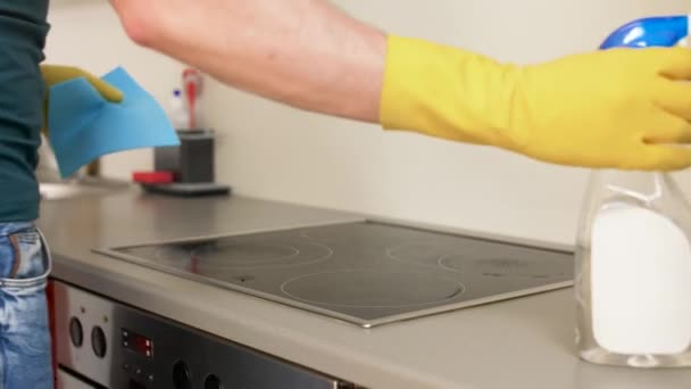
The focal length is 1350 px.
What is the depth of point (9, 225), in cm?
162.1
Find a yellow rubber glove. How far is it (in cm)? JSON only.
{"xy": [71, 74], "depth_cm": 204.4}
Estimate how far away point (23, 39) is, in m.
1.618
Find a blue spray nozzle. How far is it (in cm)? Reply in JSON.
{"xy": [649, 32], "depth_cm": 146.1}
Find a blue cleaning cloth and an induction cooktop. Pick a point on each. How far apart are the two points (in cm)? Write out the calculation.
Blue cleaning cloth: at (103, 121), depth ≈ 198.8 cm
Induction cooktop: at (361, 269), depth ≈ 193.7 cm
Offset in the image plane ≈ 43.6 cm
Depth offset = 198.8 − 193.7 = 5.1 cm
Straight-line distance = √(offset in the image plane² + depth offset²) = √(43.6² + 5.1²) = 43.9 cm
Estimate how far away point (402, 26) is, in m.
2.329
